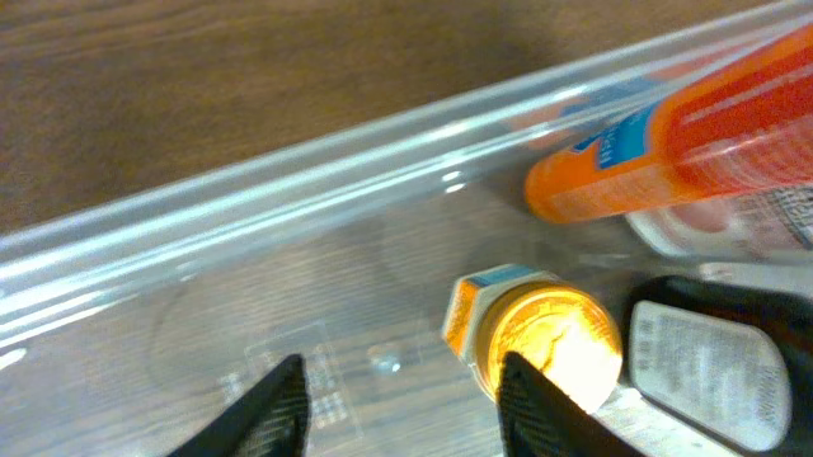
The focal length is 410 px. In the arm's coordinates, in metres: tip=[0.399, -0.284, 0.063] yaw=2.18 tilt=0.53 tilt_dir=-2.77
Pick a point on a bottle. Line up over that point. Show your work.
Bottle: at (718, 363)
Going straight down, the gripper lands at: (381, 323)
Error right in the picture ≈ 0.103 m
Error up in the picture ≈ -0.006 m
Picture right, in the arm's axes = (cos(yaw), sin(yaw)) = (cos(2.18), sin(2.18)) = (-0.572, 0.820)
Picture up, in the arm's axes = (-sin(yaw), cos(yaw)) = (-0.820, -0.572)
Move = error right · picture right + error up · picture up = 0.103 · (-0.572, 0.820) + (-0.006) · (-0.820, -0.572) = (-0.054, 0.088) m
Target = tip + move = (0.399, -0.284) + (-0.054, 0.088) = (0.345, -0.196) m
Length of the move = √((-0.054)² + 0.088²) = 0.103 m
Lined up before moving (within 0.02 m)? 0.103 ≥ 0.02, so no
